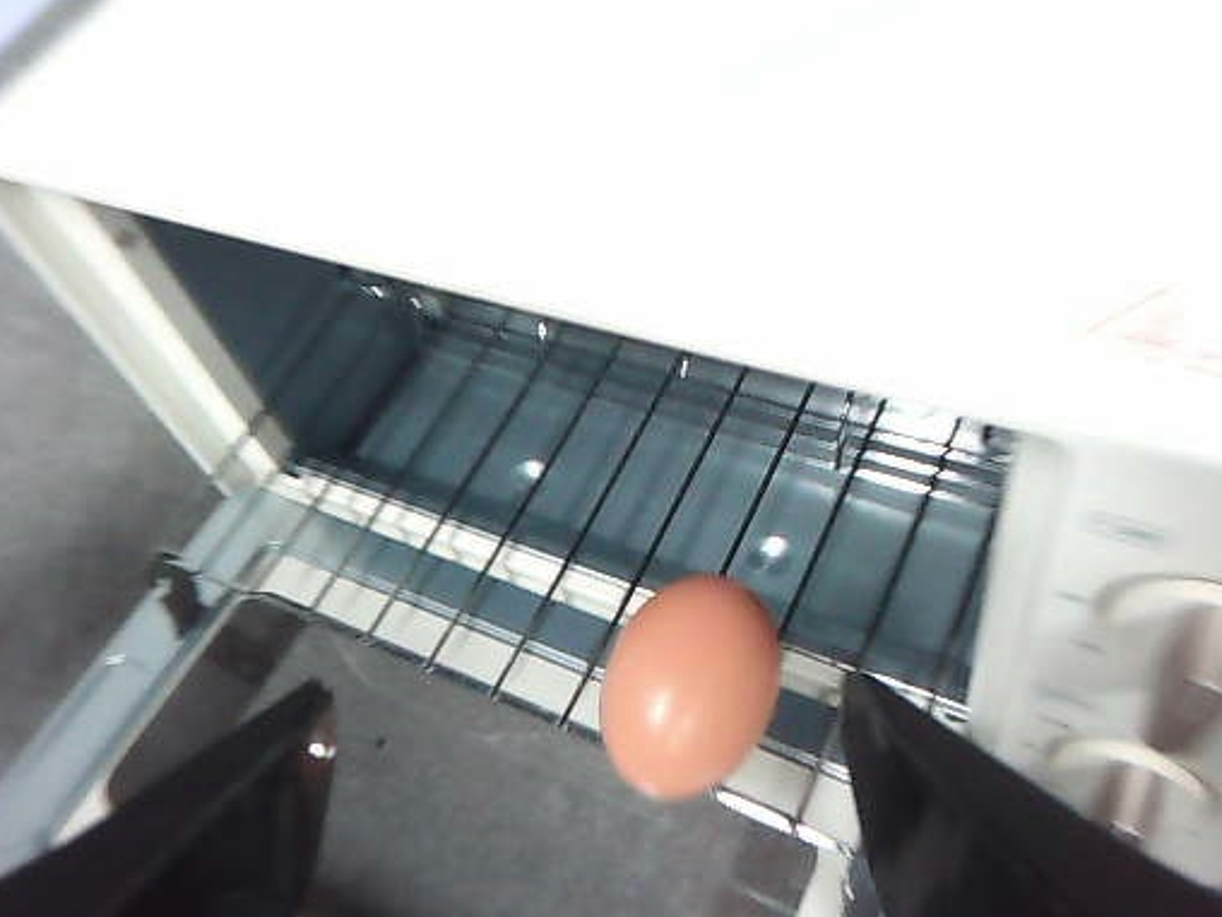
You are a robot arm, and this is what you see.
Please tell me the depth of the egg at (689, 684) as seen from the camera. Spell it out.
twenty-six centimetres
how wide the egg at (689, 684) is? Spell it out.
four centimetres
